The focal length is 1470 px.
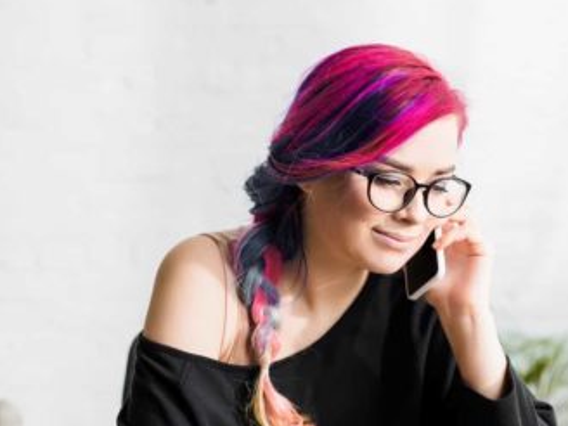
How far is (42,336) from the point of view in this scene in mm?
3800

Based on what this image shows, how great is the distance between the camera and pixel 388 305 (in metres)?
1.84

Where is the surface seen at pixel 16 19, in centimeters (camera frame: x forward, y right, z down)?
(375, -68, -49)

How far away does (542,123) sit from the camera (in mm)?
4021

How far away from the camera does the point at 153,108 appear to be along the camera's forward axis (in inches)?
150

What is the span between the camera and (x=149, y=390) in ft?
5.40

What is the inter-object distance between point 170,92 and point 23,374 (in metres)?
0.83

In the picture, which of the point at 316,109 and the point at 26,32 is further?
the point at 26,32

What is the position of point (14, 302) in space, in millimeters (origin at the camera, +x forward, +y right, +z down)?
(3780, -699, 231)

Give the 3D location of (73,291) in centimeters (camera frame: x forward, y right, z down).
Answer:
(381, -55, 21)

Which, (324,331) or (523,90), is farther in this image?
(523,90)

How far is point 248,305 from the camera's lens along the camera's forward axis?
1747 millimetres

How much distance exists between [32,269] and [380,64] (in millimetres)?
2262

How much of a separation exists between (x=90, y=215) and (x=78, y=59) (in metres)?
0.40

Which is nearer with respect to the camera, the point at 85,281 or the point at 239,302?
the point at 239,302

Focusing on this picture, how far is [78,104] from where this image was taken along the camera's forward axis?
149 inches

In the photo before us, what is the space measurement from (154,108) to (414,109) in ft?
7.32

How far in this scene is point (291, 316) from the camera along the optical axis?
1.78 meters

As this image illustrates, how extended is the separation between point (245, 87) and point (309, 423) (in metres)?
2.18

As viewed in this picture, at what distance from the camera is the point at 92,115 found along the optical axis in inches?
149

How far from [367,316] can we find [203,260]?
0.22m
